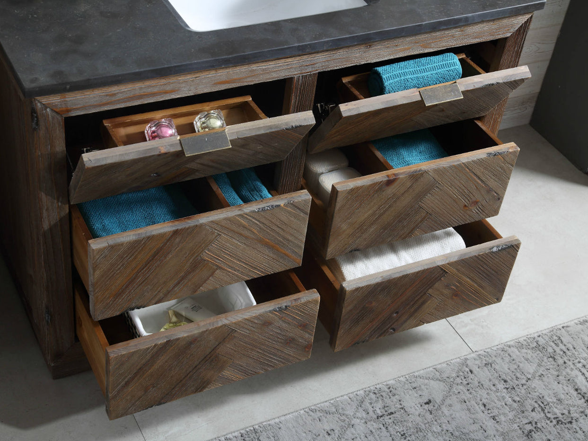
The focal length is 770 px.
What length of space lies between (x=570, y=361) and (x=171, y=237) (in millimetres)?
1029

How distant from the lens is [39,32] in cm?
122

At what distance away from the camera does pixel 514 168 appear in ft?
7.48

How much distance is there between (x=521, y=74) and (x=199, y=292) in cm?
70

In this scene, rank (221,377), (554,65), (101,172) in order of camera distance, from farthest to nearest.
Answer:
(554,65) → (221,377) → (101,172)

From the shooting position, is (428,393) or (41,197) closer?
(41,197)

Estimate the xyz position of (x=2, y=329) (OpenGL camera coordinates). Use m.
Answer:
(-0.65, -0.24, -1.69)

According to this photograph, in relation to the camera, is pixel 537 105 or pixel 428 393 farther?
pixel 537 105

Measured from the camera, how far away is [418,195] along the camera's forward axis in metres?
1.44

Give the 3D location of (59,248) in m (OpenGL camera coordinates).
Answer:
(-0.42, -0.05, -1.35)

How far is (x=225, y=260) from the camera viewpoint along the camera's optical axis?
1.33m

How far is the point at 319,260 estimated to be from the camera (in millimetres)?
1559

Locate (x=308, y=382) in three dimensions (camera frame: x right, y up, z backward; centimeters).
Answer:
(3, -35, -166)

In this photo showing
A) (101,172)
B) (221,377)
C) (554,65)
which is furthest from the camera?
(554,65)

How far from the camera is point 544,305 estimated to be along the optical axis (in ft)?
6.20

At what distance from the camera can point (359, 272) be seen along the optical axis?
5.08 feet

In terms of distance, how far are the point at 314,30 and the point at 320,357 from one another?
750mm

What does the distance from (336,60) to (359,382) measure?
720mm

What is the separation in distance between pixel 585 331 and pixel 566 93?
2.60 ft

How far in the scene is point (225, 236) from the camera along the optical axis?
128 cm

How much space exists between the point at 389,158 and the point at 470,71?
24 cm

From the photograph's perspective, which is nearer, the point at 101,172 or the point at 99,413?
the point at 101,172

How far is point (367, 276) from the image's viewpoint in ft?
4.75
